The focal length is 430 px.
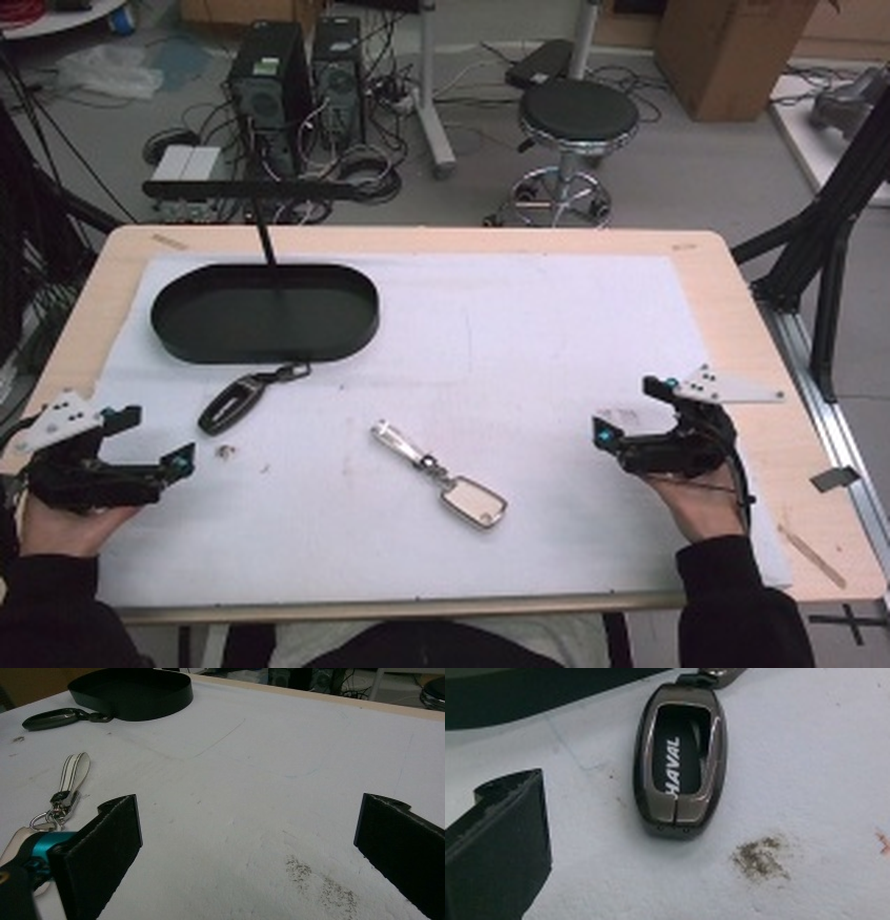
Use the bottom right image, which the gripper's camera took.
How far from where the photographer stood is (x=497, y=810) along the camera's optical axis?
7.9 centimetres

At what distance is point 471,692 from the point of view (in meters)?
0.201

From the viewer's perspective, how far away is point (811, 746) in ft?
0.711

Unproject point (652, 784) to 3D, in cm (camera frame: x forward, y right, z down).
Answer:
(17.7, -0.6, -0.4)

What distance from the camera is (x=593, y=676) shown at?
22.6cm

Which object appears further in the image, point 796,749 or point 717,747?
point 796,749

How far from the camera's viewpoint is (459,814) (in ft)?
0.605

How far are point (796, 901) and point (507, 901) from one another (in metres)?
0.115

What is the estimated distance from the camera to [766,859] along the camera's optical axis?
174 millimetres

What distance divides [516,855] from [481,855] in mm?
13

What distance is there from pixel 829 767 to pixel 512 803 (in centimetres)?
16.6

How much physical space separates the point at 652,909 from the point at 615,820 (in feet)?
0.141

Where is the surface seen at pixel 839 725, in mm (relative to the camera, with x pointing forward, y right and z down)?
(227, 94, -37)

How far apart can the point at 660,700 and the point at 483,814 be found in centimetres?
14.1

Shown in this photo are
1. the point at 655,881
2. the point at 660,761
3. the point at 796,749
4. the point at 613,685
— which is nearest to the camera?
the point at 655,881

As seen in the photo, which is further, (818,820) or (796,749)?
(796,749)

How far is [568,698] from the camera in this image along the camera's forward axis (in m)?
0.228

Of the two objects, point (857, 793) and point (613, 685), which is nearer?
point (857, 793)

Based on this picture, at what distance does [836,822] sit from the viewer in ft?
0.610

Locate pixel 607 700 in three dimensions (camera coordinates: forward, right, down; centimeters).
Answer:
(23.4, -3.3, -5.1)

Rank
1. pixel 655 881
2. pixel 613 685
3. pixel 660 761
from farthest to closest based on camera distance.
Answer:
pixel 613 685 > pixel 660 761 > pixel 655 881

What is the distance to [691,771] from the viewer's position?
19.0 centimetres

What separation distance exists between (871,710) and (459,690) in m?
0.216
